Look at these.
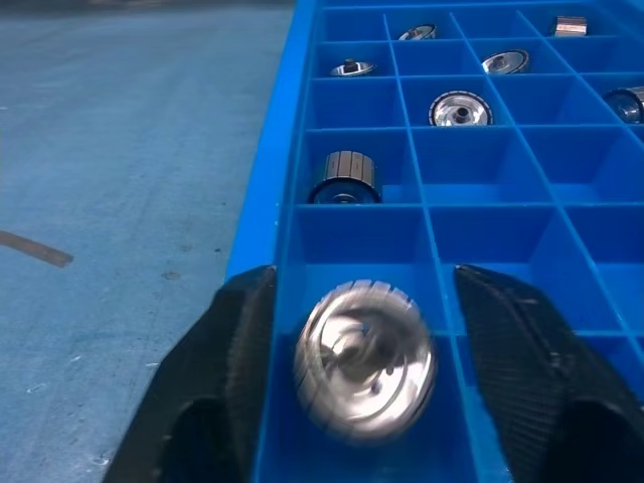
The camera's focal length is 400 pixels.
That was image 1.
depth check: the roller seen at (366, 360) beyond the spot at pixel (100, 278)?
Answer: No
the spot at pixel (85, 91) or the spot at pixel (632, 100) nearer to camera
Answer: The spot at pixel (632, 100)
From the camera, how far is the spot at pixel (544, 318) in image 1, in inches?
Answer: 3 inches
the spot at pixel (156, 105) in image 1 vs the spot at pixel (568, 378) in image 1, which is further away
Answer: The spot at pixel (156, 105) in image 1
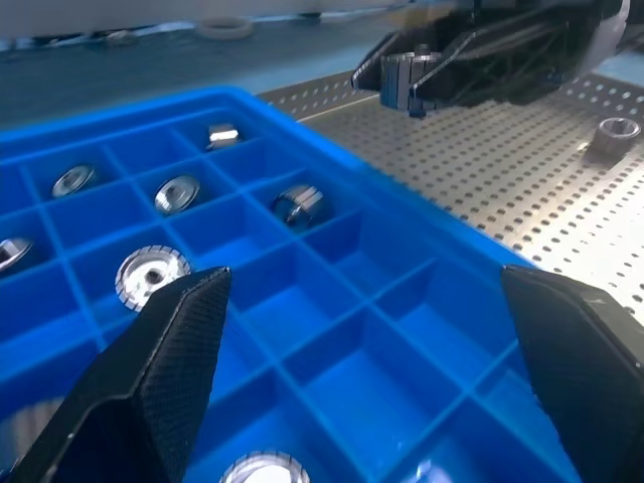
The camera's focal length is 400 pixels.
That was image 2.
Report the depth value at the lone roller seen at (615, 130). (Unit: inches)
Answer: 17 inches
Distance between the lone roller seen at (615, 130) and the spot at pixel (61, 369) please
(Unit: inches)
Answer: 21 inches
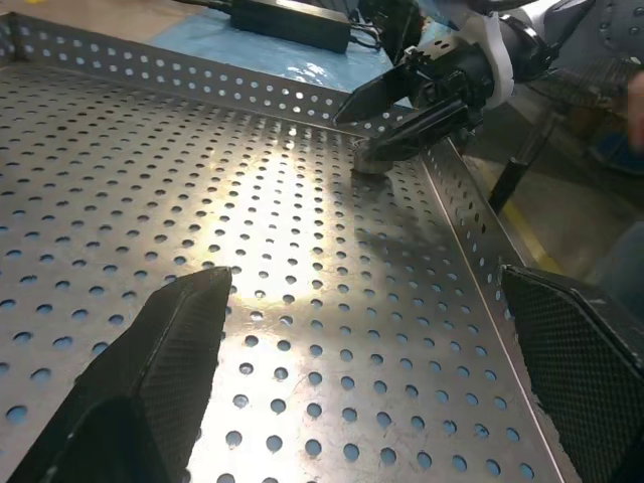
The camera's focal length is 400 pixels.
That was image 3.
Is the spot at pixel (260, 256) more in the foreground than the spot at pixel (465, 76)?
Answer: Yes
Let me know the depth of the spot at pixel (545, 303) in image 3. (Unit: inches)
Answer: 3 inches
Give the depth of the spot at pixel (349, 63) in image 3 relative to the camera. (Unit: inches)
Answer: 25 inches
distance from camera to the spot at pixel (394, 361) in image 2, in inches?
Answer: 8 inches
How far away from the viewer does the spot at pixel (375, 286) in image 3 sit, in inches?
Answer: 9 inches
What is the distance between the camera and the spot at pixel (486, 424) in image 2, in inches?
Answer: 6 inches
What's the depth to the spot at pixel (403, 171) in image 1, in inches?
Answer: 8 inches
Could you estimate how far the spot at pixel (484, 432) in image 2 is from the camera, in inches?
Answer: 6 inches
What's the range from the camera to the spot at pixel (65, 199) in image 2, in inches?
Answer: 9 inches
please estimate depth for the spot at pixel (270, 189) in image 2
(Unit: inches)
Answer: 10 inches
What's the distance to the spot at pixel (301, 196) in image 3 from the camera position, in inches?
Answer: 11 inches
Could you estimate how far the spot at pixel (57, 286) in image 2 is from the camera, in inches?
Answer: 8 inches
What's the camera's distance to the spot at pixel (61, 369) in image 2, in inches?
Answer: 6 inches
